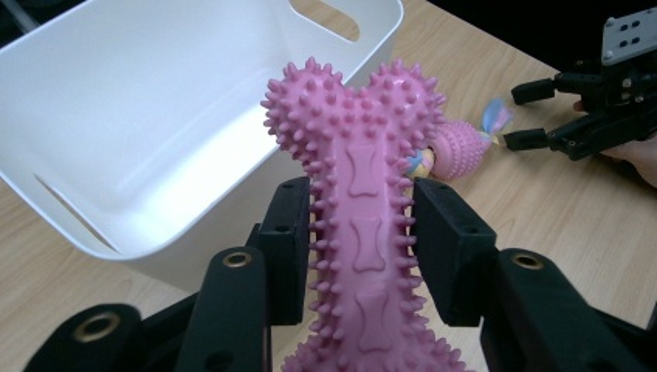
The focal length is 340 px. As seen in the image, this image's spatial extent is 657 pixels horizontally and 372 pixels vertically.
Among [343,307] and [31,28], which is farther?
[31,28]

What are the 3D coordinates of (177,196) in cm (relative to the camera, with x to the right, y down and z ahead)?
(-14.6, 0.9, 32.4)

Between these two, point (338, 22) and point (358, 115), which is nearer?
point (358, 115)

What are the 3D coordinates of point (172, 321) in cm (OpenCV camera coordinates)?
(-3.0, 2.6, 6.4)

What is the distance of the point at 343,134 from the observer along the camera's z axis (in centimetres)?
9.0

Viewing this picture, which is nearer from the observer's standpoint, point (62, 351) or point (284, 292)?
point (62, 351)

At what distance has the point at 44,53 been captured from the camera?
0.226m

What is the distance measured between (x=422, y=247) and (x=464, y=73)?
0.389m

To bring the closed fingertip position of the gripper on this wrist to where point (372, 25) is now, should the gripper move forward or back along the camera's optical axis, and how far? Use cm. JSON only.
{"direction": "forward", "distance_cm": 16.7}

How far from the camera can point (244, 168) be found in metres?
0.342

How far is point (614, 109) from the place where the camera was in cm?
29.6

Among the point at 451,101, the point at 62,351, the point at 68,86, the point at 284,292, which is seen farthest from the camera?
the point at 451,101

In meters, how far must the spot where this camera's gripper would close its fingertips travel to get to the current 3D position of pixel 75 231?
0.149

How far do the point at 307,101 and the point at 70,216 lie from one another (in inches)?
7.00

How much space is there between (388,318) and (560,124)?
410 millimetres

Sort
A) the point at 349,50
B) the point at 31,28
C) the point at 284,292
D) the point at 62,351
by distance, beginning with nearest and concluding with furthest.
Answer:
the point at 62,351, the point at 284,292, the point at 349,50, the point at 31,28

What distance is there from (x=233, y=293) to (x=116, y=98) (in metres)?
0.291

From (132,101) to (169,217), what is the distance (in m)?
0.109

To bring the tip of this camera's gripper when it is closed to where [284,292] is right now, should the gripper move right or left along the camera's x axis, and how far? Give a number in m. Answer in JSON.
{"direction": "left", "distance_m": 0.020}

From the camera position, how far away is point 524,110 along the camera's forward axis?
0.391 meters

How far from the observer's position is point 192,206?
0.320 metres

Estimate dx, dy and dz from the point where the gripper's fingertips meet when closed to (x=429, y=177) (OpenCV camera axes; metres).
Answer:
(0.091, -0.016, 0.220)

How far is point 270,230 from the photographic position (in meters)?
0.074

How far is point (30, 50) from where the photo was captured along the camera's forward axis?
0.720ft

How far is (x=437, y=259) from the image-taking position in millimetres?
82

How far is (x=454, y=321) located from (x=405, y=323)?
0.47 inches

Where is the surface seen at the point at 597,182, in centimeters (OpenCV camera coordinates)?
(28.3, -0.5, 35.1)
